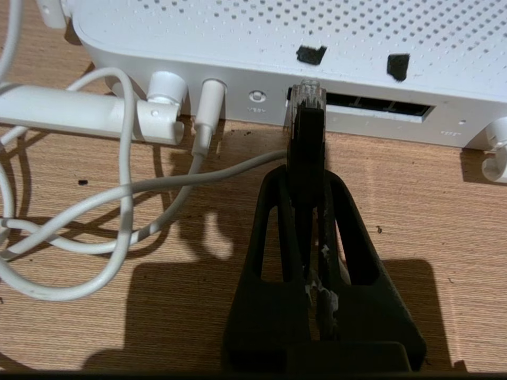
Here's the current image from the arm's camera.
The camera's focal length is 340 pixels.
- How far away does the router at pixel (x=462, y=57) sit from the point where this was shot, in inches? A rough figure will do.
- 5 in
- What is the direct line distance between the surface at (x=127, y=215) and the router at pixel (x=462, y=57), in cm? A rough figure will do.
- 12 cm
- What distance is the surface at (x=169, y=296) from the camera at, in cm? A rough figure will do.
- 12 cm
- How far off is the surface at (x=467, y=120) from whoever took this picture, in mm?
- 125 mm
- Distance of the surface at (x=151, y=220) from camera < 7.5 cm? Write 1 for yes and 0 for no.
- 0
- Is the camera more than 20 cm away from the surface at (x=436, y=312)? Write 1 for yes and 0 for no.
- 0
